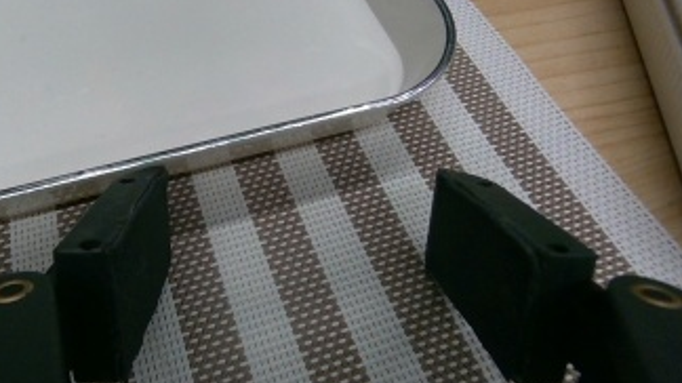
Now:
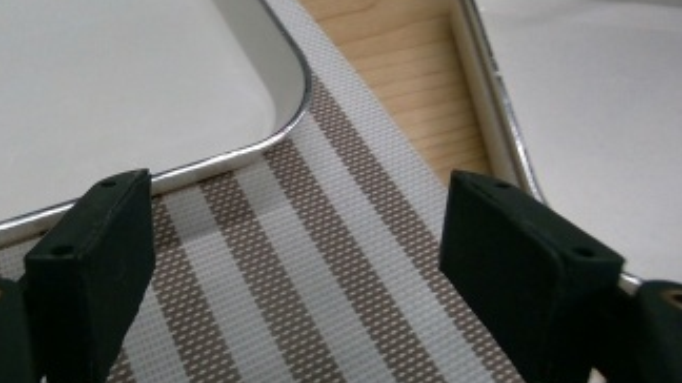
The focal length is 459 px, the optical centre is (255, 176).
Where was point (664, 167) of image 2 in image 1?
out of view
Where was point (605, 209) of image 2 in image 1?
out of view
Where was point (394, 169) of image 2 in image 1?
[544, 141]
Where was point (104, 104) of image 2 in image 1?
[214, 54]
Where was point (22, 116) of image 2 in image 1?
[130, 63]
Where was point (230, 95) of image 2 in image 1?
[350, 50]
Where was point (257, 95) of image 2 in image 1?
[381, 51]
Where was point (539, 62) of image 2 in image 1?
out of view
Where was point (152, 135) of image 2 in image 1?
[265, 88]
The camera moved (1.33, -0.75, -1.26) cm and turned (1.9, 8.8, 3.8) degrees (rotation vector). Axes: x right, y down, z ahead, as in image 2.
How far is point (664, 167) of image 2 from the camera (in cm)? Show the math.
In image 1: out of view, so can't triangulate
Depth by eye ~ 15.3 cm
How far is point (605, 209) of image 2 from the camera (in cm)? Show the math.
In image 1: out of view, so can't triangulate
Depth by eye ~ 14.2 cm
